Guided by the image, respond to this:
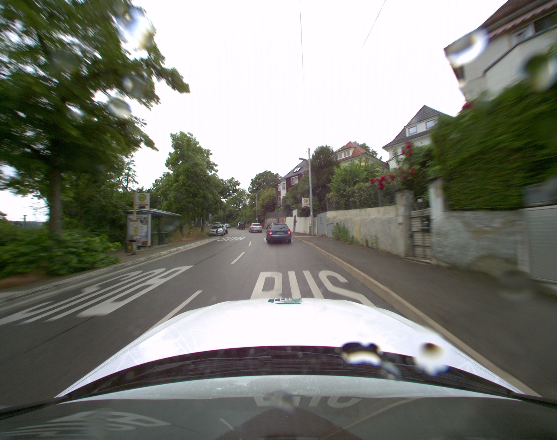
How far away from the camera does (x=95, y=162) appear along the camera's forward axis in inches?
327

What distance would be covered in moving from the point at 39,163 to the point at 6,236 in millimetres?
6161

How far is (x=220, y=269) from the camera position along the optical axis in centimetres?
668

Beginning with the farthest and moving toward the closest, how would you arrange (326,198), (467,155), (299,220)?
(299,220), (326,198), (467,155)

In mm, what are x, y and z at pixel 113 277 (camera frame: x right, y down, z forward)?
(-5412, 1855, 6690)

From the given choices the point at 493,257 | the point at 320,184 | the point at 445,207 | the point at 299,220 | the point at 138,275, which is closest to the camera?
the point at 493,257

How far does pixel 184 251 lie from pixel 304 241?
7796 mm

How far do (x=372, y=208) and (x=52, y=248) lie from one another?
500 inches

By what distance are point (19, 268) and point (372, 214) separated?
507 inches

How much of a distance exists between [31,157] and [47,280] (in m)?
3.90

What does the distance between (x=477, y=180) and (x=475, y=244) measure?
1.47 metres

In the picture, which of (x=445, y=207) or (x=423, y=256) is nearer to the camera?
(x=445, y=207)

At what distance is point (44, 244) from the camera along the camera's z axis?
7304 mm

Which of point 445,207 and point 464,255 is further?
point 445,207

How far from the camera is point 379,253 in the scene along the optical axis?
828 cm

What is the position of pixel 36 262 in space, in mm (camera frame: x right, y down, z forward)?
(-7874, 1388, 6681)

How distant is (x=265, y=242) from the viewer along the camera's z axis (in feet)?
52.7

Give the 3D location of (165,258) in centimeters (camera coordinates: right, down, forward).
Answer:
(-570, 190, 1017)

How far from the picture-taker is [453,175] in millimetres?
5507

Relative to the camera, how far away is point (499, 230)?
14.0 feet

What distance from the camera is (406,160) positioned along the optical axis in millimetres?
7665

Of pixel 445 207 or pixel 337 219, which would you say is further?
pixel 337 219

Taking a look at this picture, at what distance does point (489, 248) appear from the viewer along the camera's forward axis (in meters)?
4.45
